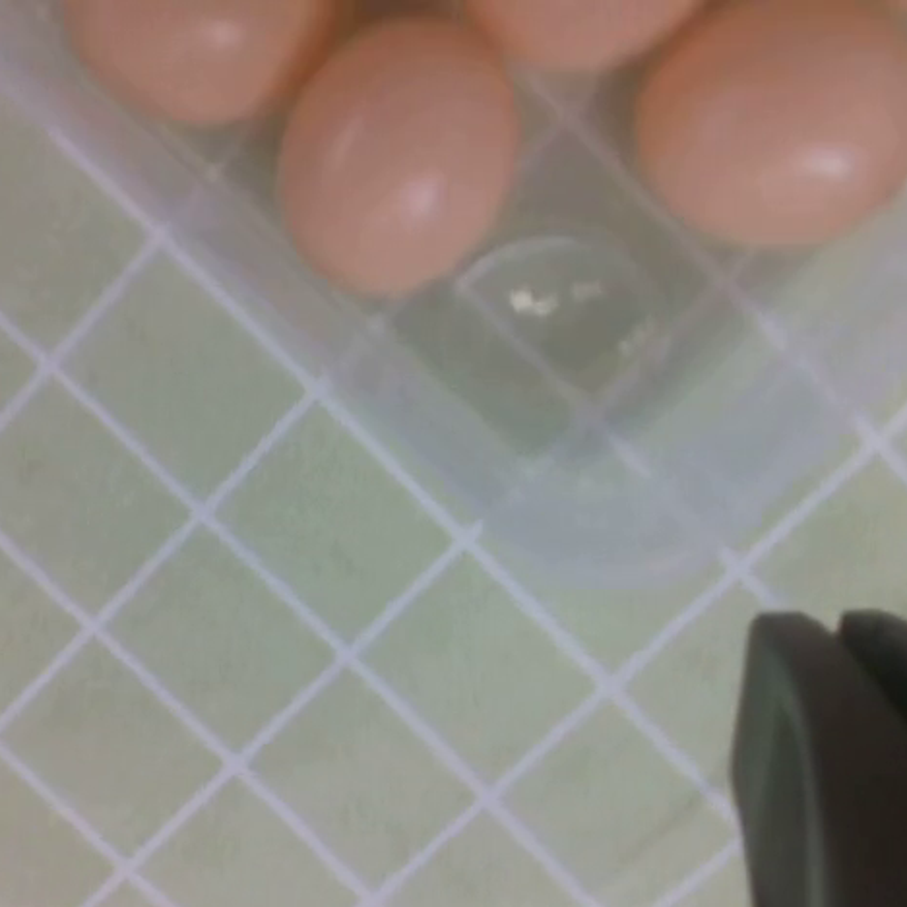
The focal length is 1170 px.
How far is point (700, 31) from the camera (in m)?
0.222
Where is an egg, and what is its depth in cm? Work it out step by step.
Position in the image: (396, 156)
Endpoints: (303, 89), (497, 210)
Span in the image = √((497 − 303)² + (210 − 89)²) = 229 px
Physical span ≈ 4.5 cm
Depth = focal length × physical span ÷ span in the image = 1170 × 4.5 ÷ 229 = 23.0 cm
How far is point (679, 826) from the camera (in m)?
0.286
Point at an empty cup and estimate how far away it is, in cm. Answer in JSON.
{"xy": [553, 330], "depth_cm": 26.2}
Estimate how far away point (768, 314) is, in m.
0.259
